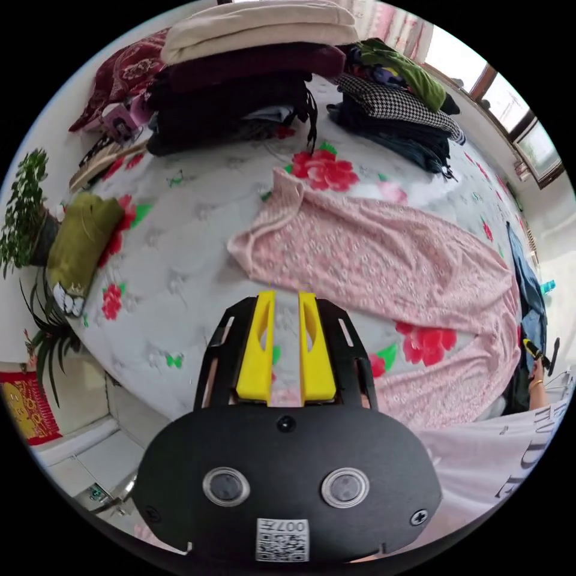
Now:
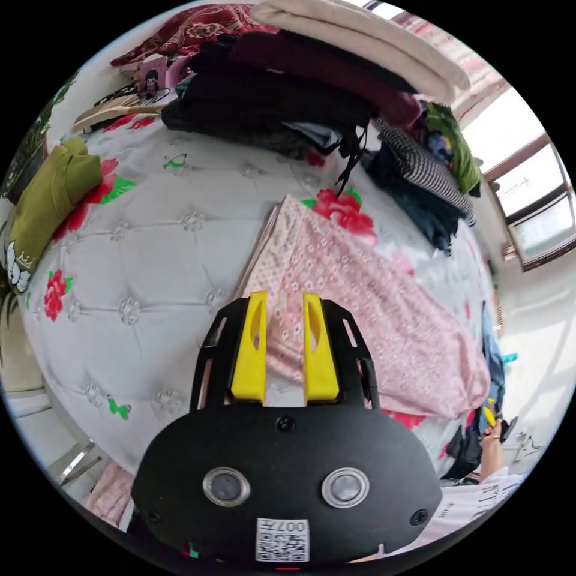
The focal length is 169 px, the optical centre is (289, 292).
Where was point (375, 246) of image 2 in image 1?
[361, 186]
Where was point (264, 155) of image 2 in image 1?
[241, 147]
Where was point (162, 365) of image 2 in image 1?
[204, 314]
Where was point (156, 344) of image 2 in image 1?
[198, 301]
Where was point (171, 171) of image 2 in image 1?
[176, 186]
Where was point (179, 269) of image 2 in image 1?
[203, 246]
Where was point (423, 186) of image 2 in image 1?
[392, 118]
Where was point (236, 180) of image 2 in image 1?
[225, 174]
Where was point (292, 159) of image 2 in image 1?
[264, 140]
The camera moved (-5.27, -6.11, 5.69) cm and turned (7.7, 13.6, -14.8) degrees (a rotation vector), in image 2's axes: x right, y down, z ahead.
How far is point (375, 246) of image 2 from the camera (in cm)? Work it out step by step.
Match in image 1: (361, 186)
Lens distortion: too large to triangulate
Depth: about 30.0 cm
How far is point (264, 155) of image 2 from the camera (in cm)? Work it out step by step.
Match in image 1: (241, 147)
Lens distortion: too large to triangulate
Depth: about 27.3 cm
